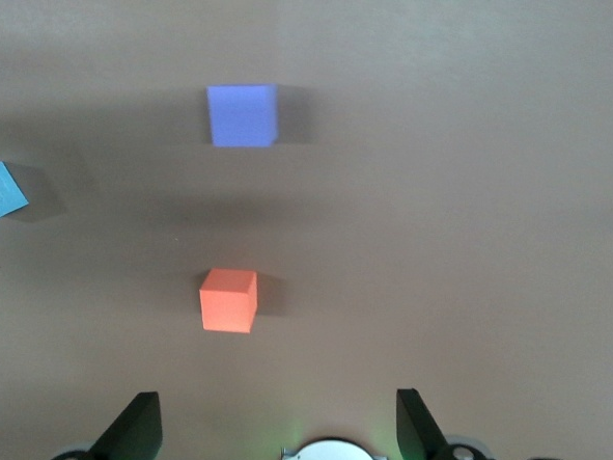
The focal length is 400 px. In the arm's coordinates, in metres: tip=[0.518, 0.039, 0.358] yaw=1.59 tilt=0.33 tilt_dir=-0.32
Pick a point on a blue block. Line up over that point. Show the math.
Blue block: at (242, 109)
Where the gripper would land: (325, 178)
Gap right in the picture ≈ -0.082 m
Gap up in the picture ≈ 0.085 m
Picture right, in the arm's axes = (cos(yaw), sin(yaw)) = (cos(1.59), sin(1.59)) = (-0.019, 1.000)
Picture up, in the arm's axes = (-sin(yaw), cos(yaw)) = (-1.000, -0.019)
Move = gap right * picture right + gap up * picture up = -0.082 * (-0.019, 1.000) + 0.085 * (-1.000, -0.019) = (-0.083, -0.084) m
Goal = tip + move = (0.518, 0.039) + (-0.083, -0.084) = (0.435, -0.045) m
Length of the move = sqrt((-0.083)^2 + (-0.084)^2) = 0.118 m
Lined up before the move (within 0.02 m)? 0.118 >= 0.02, so no
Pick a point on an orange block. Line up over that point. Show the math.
Orange block: at (227, 293)
Where the gripper would land: (325, 178)
Gap right in the picture ≈ -0.121 m
Gap up in the picture ≈ -0.138 m
Picture right, in the arm's axes = (cos(yaw), sin(yaw)) = (cos(1.59), sin(1.59)) = (-0.019, 1.000)
Picture up, in the arm's axes = (-sin(yaw), cos(yaw)) = (-1.000, -0.019)
Move = gap right * picture right + gap up * picture up = -0.121 * (-0.019, 1.000) + (-0.138) * (-1.000, -0.019) = (0.140, -0.118) m
Goal = tip + move = (0.518, 0.039) + (0.140, -0.118) = (0.658, -0.079) m
Length of the move = sqrt(0.140^2 + (-0.118)^2) = 0.183 m
Lined up before the move (within 0.02 m)? 0.183 >= 0.02, so no
